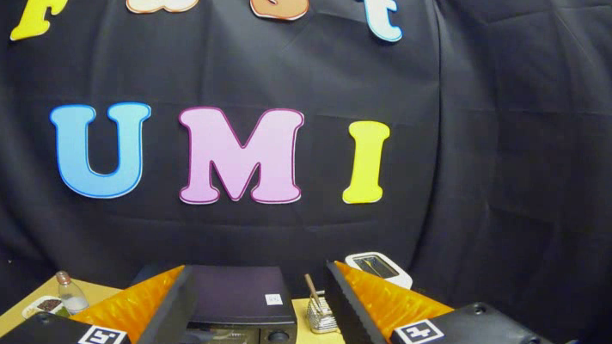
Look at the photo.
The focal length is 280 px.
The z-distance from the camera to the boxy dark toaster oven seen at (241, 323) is 41cm.
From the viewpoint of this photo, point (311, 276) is 93cm away.
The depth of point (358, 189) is 98cm.
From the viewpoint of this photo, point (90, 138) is 66cm away.
